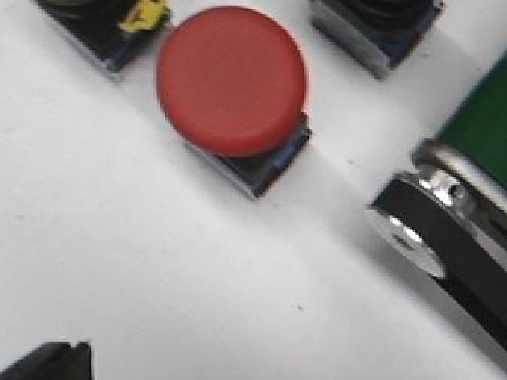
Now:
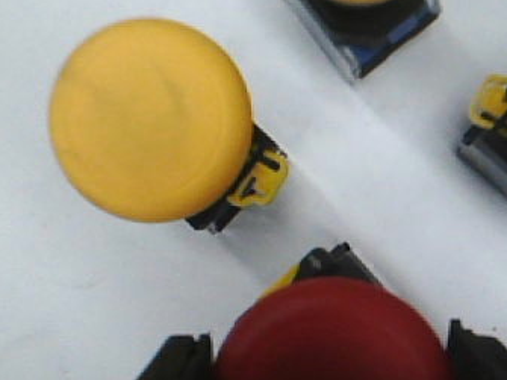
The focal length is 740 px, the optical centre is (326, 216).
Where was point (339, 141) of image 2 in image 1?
hidden
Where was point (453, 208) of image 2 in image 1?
[310, 65]
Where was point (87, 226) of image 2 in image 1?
[7, 83]
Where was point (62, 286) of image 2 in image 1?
out of view
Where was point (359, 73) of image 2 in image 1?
out of view
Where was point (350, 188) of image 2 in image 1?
hidden
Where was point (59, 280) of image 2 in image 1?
out of view
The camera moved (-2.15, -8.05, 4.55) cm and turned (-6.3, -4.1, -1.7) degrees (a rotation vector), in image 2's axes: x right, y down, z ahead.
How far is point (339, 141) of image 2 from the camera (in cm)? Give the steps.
In image 1: hidden, so can't triangulate
Estimated depth ≈ 21.3 cm
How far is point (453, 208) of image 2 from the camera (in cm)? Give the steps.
In image 1: (310, 65)
Lens distortion: small
With the camera's turn undone = (310, 65) rotated by (6.3, 4.1, 1.7) degrees = (369, -22)
Disparity in y = -22 − 208 = -230 px
Pixels from centre = -22 − 216 = -238 px
Depth = (focal length × move down − pixels from centre × move ahead) / disparity = (740 × (-8.05) − (-238) × 4.55) / (-230) = (-5957 − (-1082.9)) / (-230) = -4874.1 / (-230) = 21.2 cm
